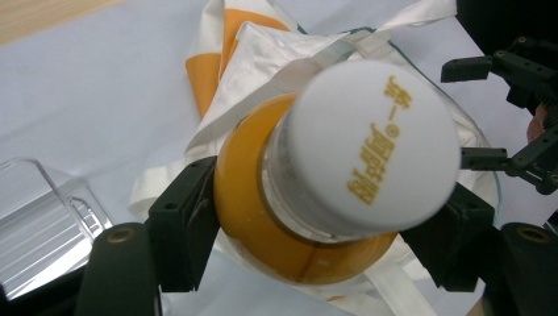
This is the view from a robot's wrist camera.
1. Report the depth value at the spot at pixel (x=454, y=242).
7.2 cm
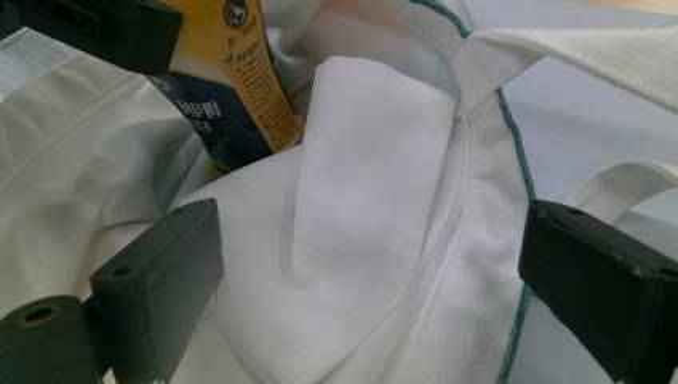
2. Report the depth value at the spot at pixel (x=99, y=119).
21.8 cm
